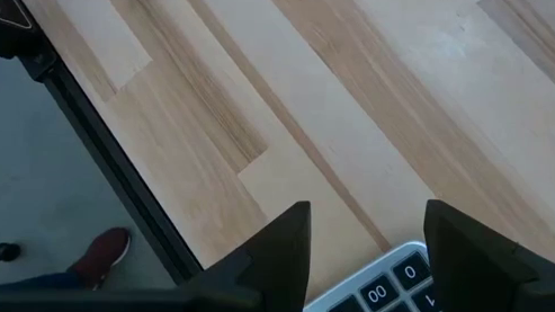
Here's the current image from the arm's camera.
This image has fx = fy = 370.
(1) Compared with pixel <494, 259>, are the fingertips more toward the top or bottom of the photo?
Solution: Top
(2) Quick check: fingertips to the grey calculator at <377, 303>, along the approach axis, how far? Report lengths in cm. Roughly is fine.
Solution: Roughly 6 cm
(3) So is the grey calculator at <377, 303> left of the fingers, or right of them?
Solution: Right
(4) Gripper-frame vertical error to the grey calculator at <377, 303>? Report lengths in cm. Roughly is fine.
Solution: 9 cm down
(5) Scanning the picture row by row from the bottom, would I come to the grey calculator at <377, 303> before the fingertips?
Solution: Yes
